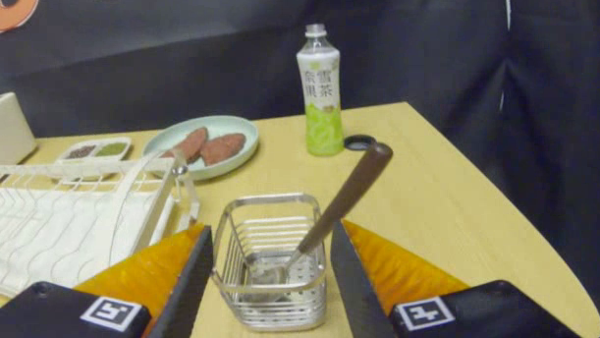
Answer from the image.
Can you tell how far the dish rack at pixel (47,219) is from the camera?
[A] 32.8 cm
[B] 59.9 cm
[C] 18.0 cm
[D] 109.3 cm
A
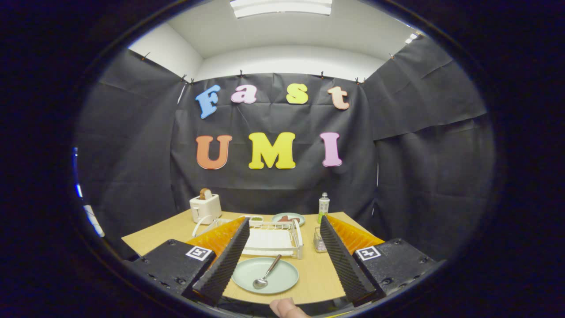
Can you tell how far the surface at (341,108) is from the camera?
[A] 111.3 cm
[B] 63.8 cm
A
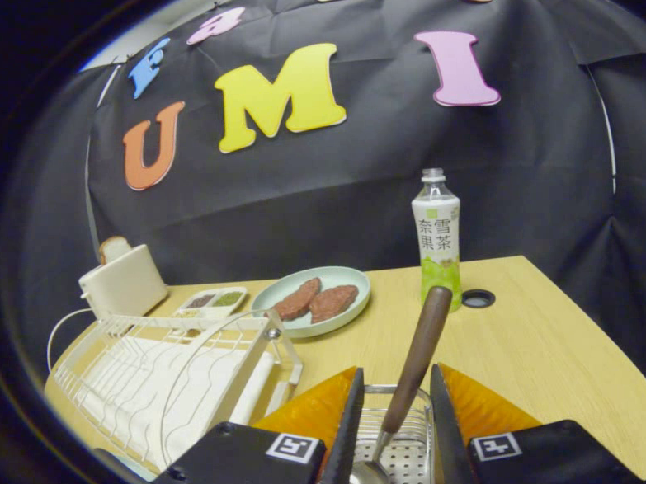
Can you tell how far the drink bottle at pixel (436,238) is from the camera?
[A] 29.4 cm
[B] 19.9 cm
A
